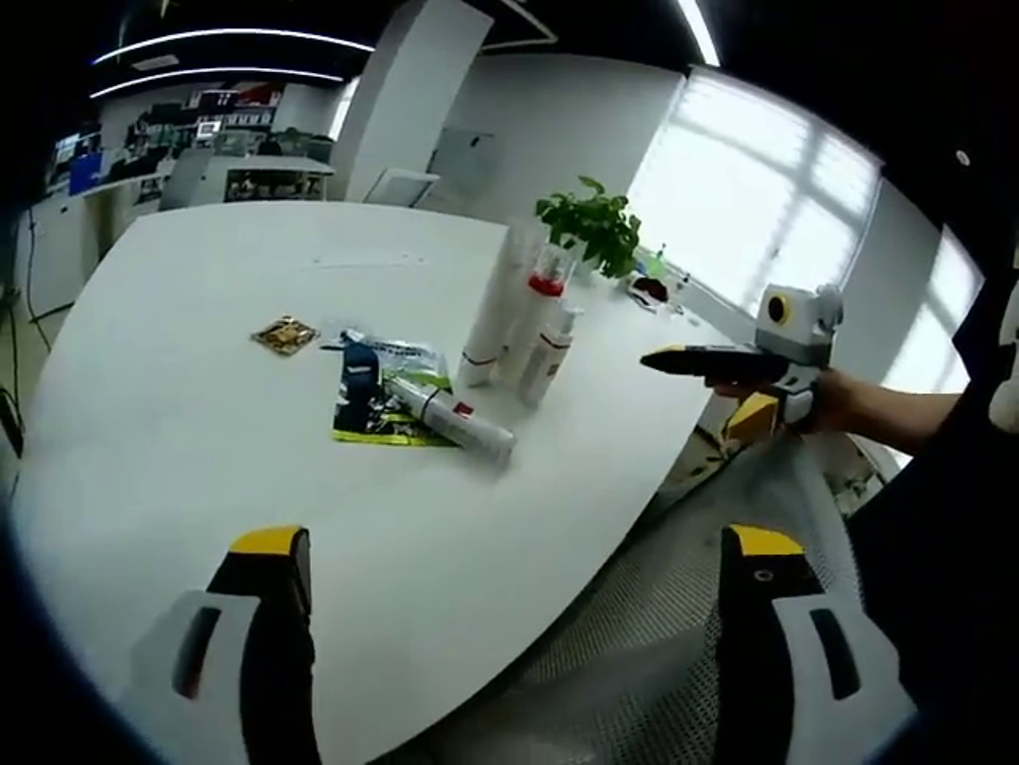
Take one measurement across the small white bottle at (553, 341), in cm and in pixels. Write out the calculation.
True size ≈ 11.4 cm
Edge pixels: (525, 400), (570, 308)
Size in pixels = √((570 - 525)² + (400 - 308)²) = 102 px
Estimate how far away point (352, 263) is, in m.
0.53
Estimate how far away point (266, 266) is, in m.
0.41
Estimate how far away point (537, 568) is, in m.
0.22
